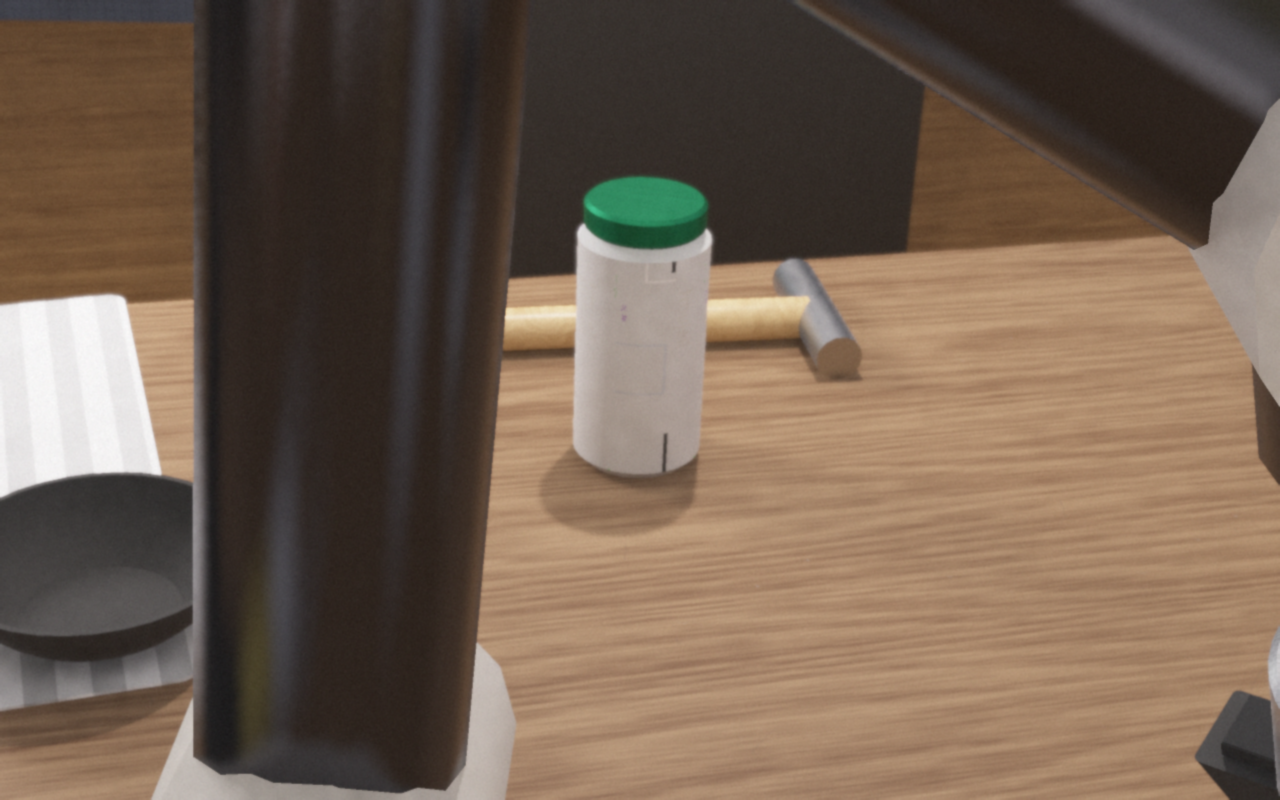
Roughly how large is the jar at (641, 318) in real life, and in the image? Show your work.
Physical size ~ 15.3 cm
Endpoints: (635, 477), (647, 177)
Size in pixels = sqrt((647 - 635)**2 + (477 - 177)**2) = 300 px
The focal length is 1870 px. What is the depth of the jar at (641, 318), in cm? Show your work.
Distance = focal length * physical size / size in pixels = 1870 * 15.3 / 300 = 95.4 cm
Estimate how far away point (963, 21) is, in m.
0.355
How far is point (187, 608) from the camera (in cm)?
78.2
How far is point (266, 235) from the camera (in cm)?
41.1
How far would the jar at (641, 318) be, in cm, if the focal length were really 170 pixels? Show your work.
Distance = focal length * physical size / size in pixels = 170 * 15.3 / 300 = 8.7 cm
